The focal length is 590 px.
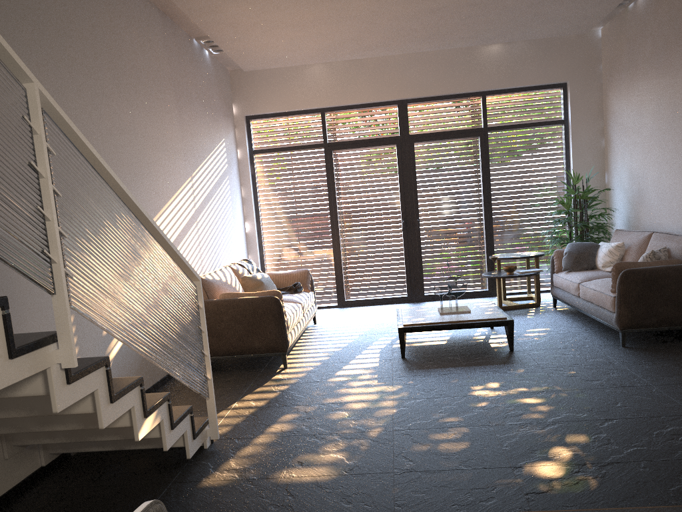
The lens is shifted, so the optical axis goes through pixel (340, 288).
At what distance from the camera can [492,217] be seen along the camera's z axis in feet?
27.8

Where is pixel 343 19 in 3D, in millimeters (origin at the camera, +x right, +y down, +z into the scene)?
(25, -2863, 6272)

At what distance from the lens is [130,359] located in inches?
184

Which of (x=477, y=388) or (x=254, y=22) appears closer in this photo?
(x=477, y=388)

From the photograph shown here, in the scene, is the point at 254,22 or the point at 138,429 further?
the point at 254,22

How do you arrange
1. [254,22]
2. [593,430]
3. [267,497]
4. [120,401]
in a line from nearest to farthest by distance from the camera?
[120,401], [267,497], [593,430], [254,22]

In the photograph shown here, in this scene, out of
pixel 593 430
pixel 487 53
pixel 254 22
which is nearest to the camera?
pixel 593 430

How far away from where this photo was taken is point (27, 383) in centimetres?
216

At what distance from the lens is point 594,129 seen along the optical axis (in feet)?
26.6

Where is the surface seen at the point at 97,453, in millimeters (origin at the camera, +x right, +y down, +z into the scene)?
(-1541, 1041, 3734)

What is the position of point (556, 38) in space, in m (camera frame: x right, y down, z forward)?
(2.93, -3.39, 8.01)

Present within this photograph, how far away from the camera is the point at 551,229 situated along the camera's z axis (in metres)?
7.91

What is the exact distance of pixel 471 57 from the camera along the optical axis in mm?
8129

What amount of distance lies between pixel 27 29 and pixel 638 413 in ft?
14.5

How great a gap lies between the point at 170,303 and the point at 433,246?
606 cm

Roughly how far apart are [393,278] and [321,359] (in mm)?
3331

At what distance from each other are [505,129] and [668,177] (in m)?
2.53

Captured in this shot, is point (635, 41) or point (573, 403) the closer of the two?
point (573, 403)

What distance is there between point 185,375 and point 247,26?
4428 millimetres

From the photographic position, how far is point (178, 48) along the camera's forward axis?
6.33 meters

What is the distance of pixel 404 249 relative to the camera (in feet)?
28.3

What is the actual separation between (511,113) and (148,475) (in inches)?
278

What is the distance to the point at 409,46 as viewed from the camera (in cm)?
753
